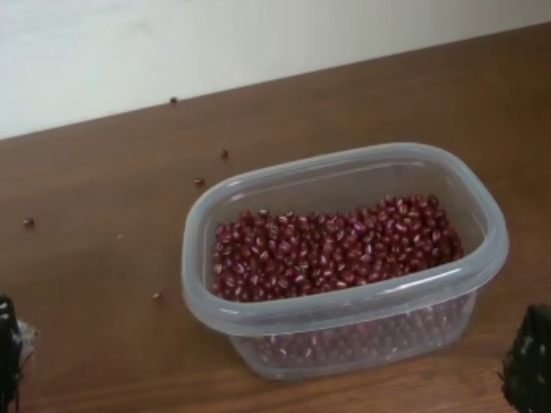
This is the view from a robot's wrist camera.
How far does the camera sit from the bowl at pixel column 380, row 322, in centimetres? Approximately 24.3 centimetres.
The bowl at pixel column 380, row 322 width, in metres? Approximately 0.155 metres.
